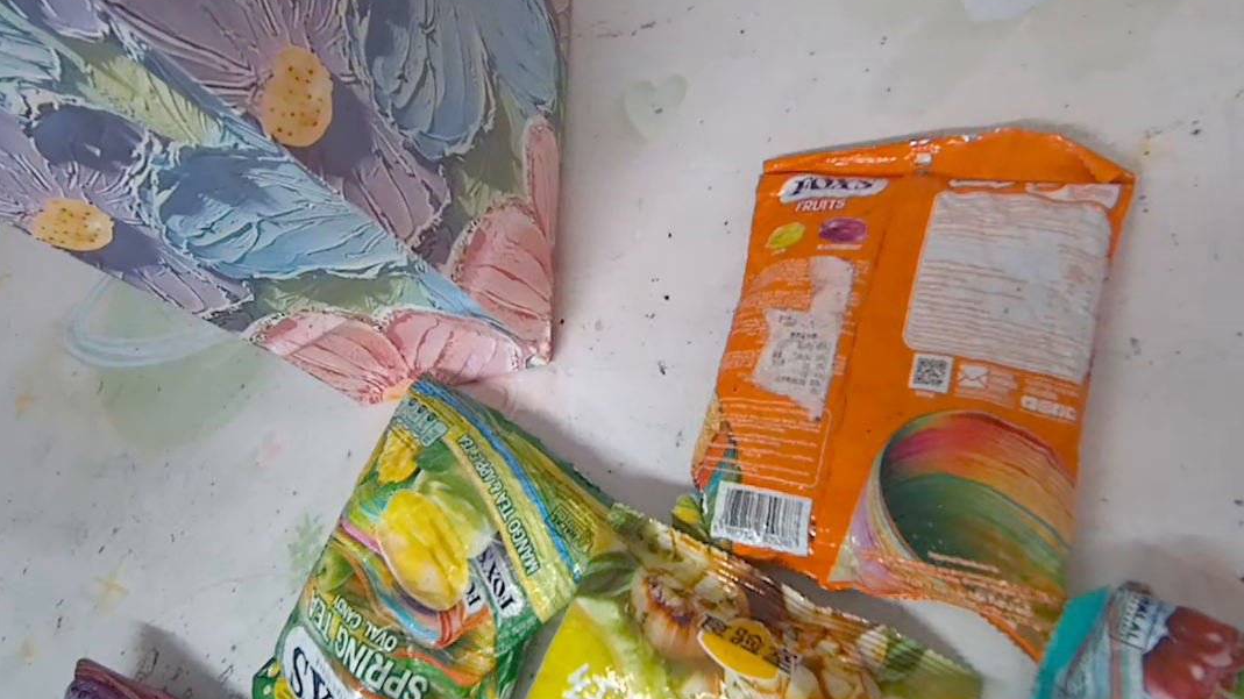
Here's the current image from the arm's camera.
**Question:** Split the photo with one vertical cut so the green packet at x=471, y=533 and the orange packet at x=890, y=436 land in different parts: is the green packet at x=471, y=533 in the right or left part?
[1] right [2] left
**Answer:** 2

**Question:** To slide the orange packet at x=890, y=436 away from the green packet at x=471, y=533, which way do I push it, left or right, from the camera's view?
[1] left [2] right
**Answer:** 2

